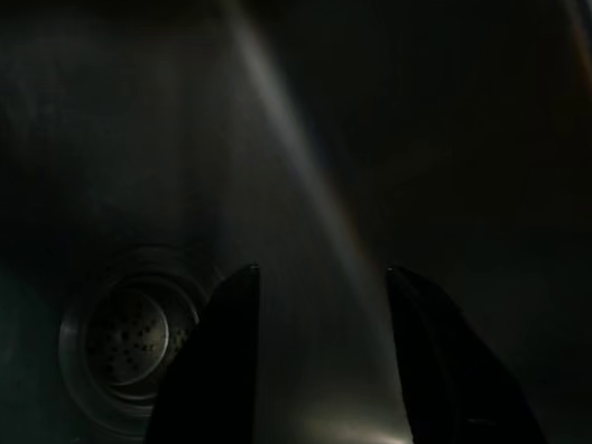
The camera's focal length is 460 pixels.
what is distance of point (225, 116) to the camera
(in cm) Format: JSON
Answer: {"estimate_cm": 31.1}
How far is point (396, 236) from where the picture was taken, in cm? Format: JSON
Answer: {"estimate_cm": 33.1}
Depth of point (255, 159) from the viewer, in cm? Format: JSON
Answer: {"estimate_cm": 32.1}
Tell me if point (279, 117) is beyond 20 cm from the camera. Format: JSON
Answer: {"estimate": true}
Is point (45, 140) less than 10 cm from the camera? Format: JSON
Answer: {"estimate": false}
